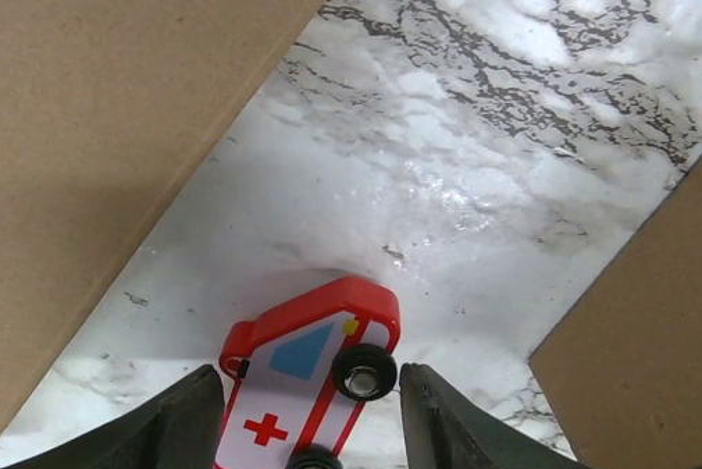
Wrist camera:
Relative to the end effector, the cardboard at column 24, row 183 falls on the left.
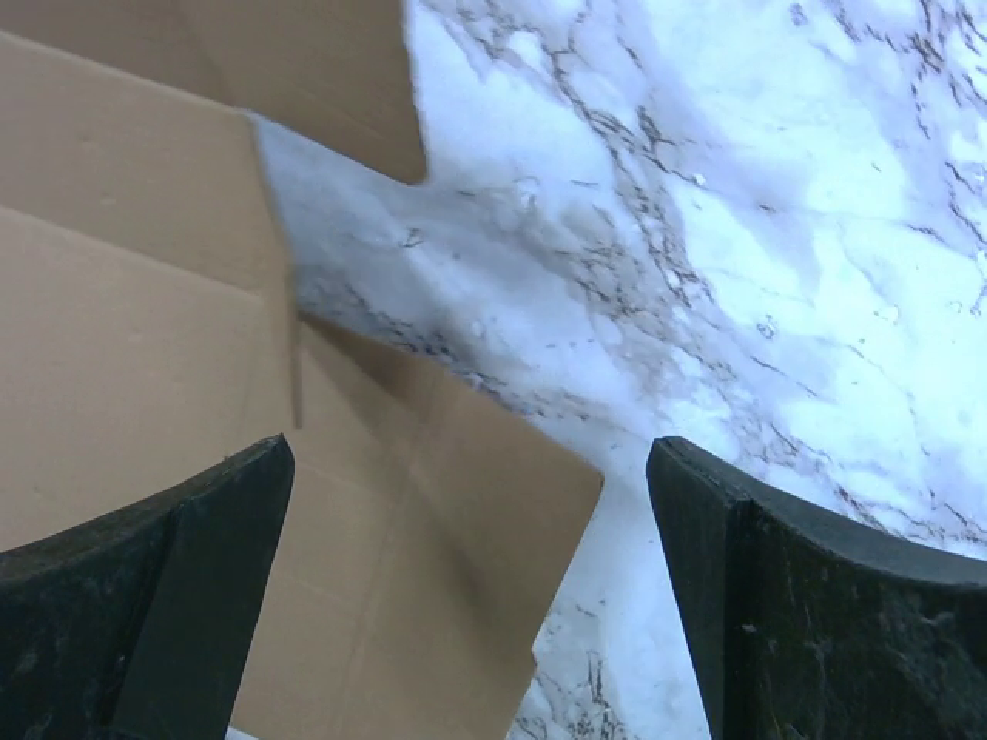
Relative to the end effector, the cardboard at column 156, row 353 falls on the left.
